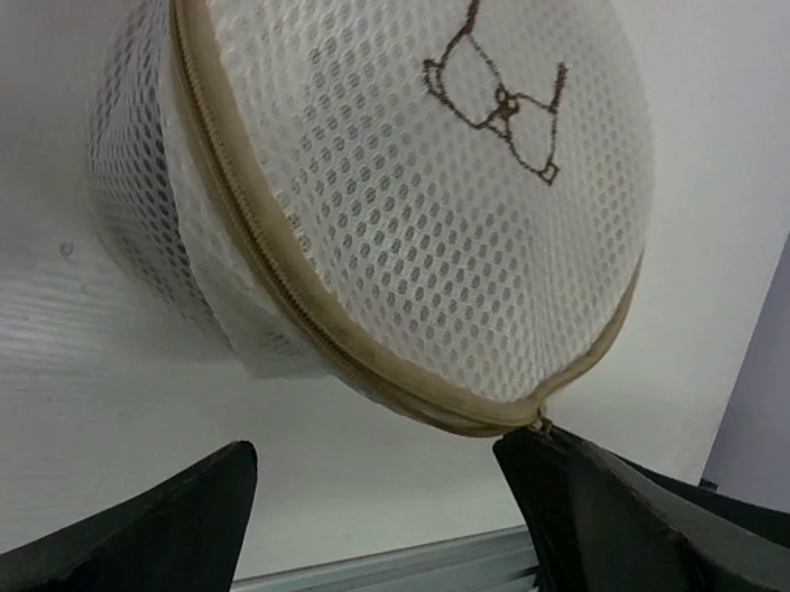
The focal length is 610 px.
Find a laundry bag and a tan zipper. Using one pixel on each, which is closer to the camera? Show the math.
Laundry bag: at (377, 173), depth ≈ 13.7 cm
Tan zipper: at (447, 419), depth ≈ 16.1 cm
Depths: 13.7 < 16.1
Answer: laundry bag
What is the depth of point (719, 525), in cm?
9.2
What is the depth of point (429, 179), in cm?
14.4
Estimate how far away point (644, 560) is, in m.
0.094
